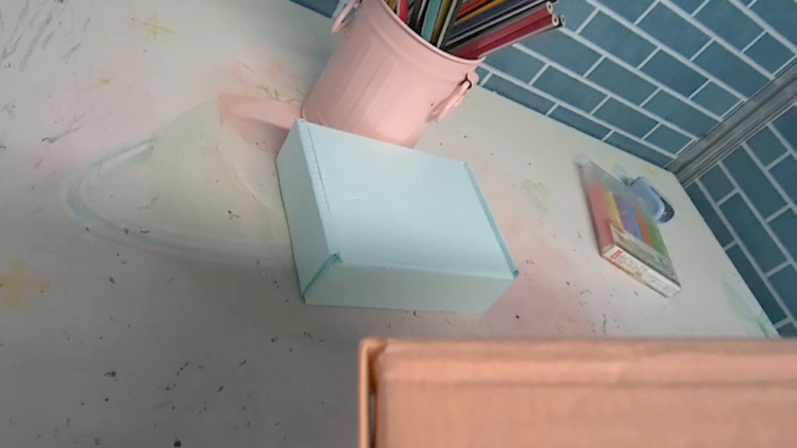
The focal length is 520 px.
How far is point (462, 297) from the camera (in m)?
0.367
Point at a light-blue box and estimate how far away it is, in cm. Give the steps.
Location: (395, 238)
Opposite edges: (392, 309), (401, 146)
Size in the image = sqrt((401 - 392)^2 + (309 - 146)^2) = 163 px
True size ≈ 11.0 cm
Depth = focal length * true size / size in the image = 520 * 11.0 / 163 = 35.1 cm
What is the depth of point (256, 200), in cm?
34.2
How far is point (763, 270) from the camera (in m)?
0.780
